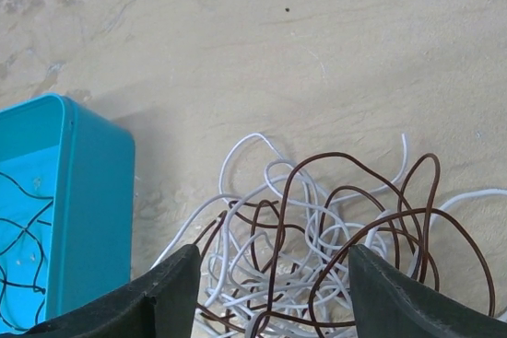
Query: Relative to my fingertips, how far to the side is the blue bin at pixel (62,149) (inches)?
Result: Left 5.0 inches.
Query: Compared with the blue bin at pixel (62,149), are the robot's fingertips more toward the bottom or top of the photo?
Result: Bottom.
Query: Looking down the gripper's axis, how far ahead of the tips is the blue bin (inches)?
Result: 3.8 inches.
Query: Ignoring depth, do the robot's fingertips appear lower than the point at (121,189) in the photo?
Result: Yes.
